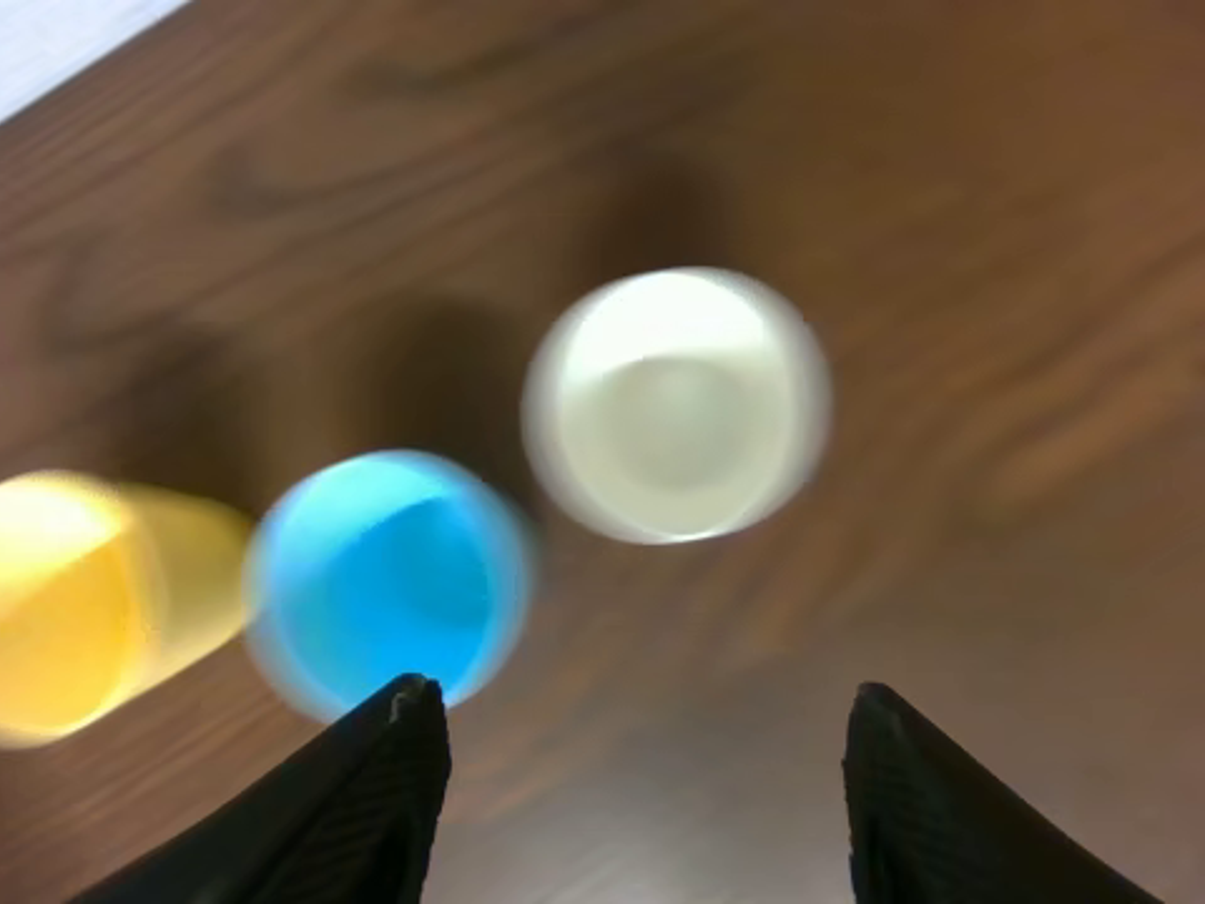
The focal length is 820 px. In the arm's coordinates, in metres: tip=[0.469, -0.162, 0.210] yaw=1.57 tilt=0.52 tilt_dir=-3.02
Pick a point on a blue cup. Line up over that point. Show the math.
Blue cup: at (387, 548)
Spot straight below the gripper: (678, 591)
Gap right in the picture ≈ -0.108 m
Gap up in the picture ≈ 0.016 m
Picture right, in the arm's axes = (cos(yaw), sin(yaw)) = (cos(1.57), sin(1.57)) = (0.001, 1.000)
Picture up, in the arm's axes = (-sin(yaw), cos(yaw)) = (-1.000, 0.001)
Move = gap right * picture right + gap up * picture up = -0.108 * (0.001, 1.000) + 0.016 * (-1.000, 0.001) = (-0.016, -0.108) m
Goal = tip + move = (0.469, -0.162) + (-0.016, -0.108) = (0.453, -0.270) m
Length of the move = sqrt((-0.016)^2 + (-0.108)^2) = 0.109 m
Lined up already (within 0.02 m)? 0.109 >= 0.02, so no
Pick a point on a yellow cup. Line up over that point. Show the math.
Yellow cup: at (76, 593)
Spot straight below the gripper: (678, 591)
Gap right in the picture ≈ -0.195 m
Gap up in the picture ≈ 0.002 m
Picture right, in the arm's axes = (cos(yaw), sin(yaw)) = (cos(1.57), sin(1.57)) = (0.001, 1.000)
Picture up, in the arm's axes = (-sin(yaw), cos(yaw)) = (-1.000, 0.001)
Move = gap right * picture right + gap up * picture up = -0.195 * (0.001, 1.000) + 0.002 * (-1.000, 0.001) = (-0.002, -0.195) m
Goal = tip + move = (0.469, -0.162) + (-0.002, -0.195) = (0.467, -0.357) m
Length of the move = sqrt((-0.002)^2 + (-0.195)^2) = 0.195 m
Lined up already (within 0.02 m)? 0.195 >= 0.02, so no
